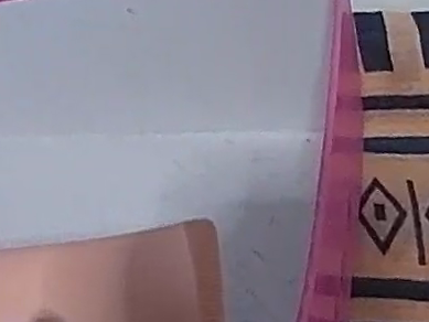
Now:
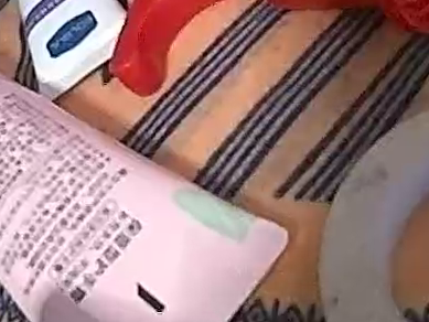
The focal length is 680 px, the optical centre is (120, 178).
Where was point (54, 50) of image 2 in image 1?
out of view
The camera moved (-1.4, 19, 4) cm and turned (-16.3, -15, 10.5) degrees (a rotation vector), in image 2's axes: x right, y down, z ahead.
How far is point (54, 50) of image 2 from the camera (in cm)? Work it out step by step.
In image 1: out of view, so can't triangulate
Depth by eye ≈ 20.6 cm
